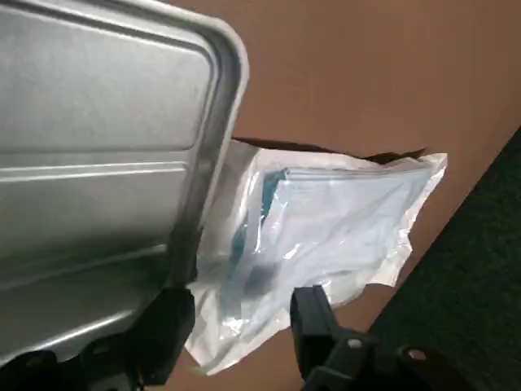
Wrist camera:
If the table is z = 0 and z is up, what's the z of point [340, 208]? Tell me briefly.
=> Its height is 1.0 inches.
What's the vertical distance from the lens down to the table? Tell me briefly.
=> It's 3.8 inches up.
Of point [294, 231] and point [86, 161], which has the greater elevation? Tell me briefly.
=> It's point [294, 231].
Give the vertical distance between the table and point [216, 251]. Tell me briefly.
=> Its height is 0.6 inches.
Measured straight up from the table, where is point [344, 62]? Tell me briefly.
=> It's 0.0 inches up.
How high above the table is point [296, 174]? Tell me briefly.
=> Its height is 0.7 inches.
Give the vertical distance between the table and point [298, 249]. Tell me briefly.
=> It's 1.0 inches up.
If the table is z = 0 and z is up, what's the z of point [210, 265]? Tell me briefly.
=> Its height is 0.6 inches.
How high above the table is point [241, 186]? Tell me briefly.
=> Its height is 0.6 inches.
